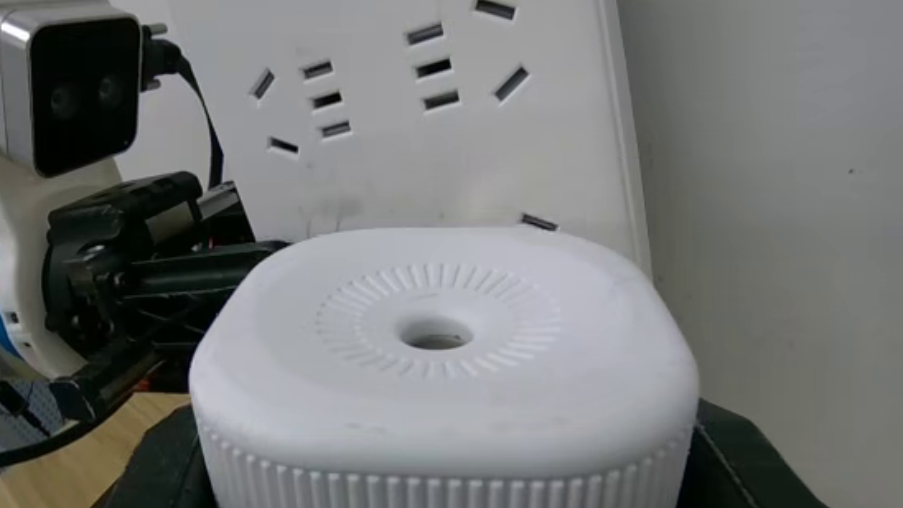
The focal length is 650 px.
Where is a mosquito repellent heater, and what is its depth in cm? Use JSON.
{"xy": [440, 424], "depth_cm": 6.0}
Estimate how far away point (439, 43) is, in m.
0.128
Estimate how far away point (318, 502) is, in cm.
6.2
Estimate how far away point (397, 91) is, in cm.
13.6
